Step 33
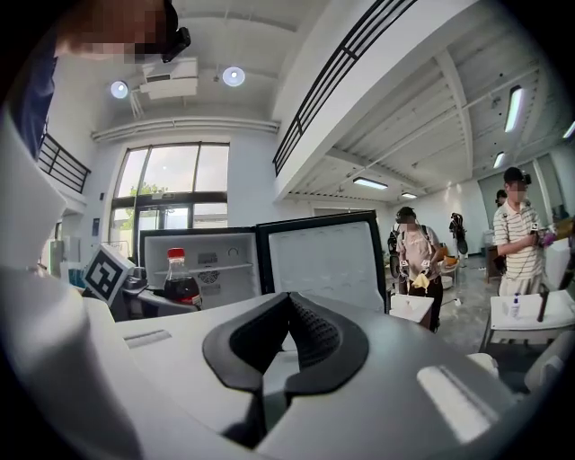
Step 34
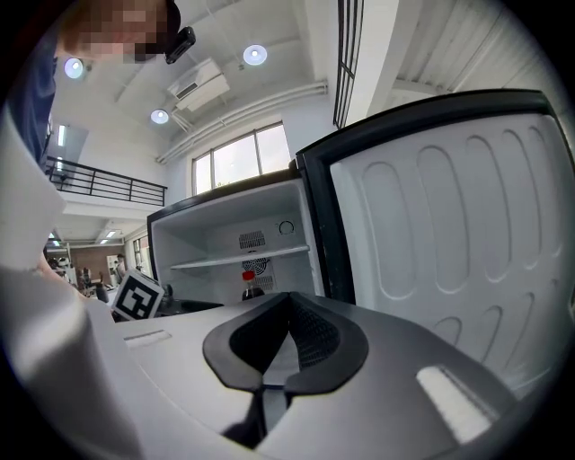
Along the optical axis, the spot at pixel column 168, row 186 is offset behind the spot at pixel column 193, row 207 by 357.0 centimeters.
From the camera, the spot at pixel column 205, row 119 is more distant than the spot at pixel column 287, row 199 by 287.3 centimeters.
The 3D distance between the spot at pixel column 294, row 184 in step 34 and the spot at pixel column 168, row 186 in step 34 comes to 580.8 centimeters.
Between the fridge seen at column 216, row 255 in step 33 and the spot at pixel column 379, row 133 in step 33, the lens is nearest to the fridge seen at column 216, row 255 in step 33.
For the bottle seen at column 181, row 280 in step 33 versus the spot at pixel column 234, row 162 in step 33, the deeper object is the spot at pixel column 234, row 162 in step 33.
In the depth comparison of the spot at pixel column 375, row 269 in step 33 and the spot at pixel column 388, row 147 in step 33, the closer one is the spot at pixel column 375, row 269 in step 33.
